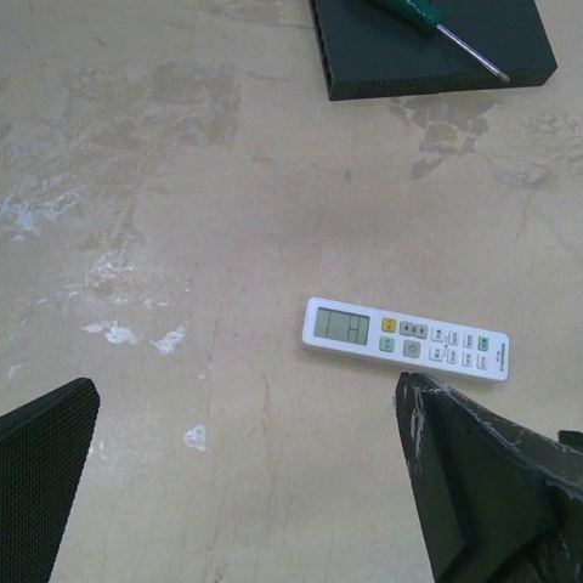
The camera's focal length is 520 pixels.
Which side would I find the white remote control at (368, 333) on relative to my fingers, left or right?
right

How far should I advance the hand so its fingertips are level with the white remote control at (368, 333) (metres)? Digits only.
0.144

